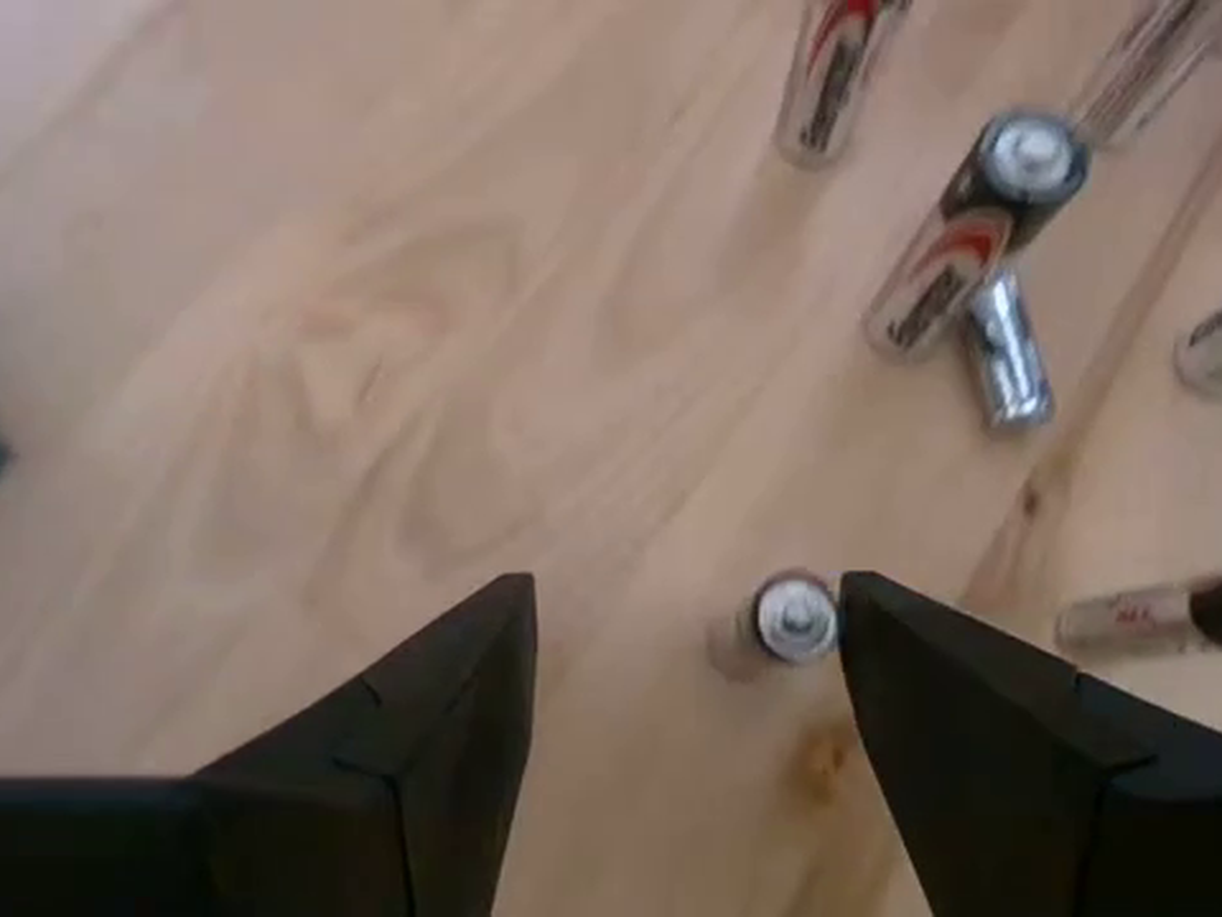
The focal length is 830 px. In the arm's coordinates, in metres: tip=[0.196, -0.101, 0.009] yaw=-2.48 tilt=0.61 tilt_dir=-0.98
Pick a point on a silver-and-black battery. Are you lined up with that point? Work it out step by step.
Silver-and-black battery: at (843, 62)
Going straight down, the gripper lands at: (667, 624)
Gap right in the picture ≈ 0.028 m
Gap up in the picture ≈ 0.088 m
Picture right, in the arm's axes = (cos(yaw), sin(yaw)) = (cos(-2.48), sin(-2.48)) = (-0.789, -0.614)
Picture up, in the arm's axes = (-sin(yaw), cos(yaw)) = (0.614, -0.789)
Move = gap right × picture right + gap up × picture up = 0.028 × (-0.789, -0.614) + 0.088 × (0.614, -0.789) = (0.032, -0.087) m
Target = tip + move = (0.196, -0.101) + (0.032, -0.087) = (0.228, -0.188) m
Length of the move = √(0.032² + (-0.087)²) = 0.093 m
Lined up (within 0.02 m)? 0.093 ≥ 0.02, so no
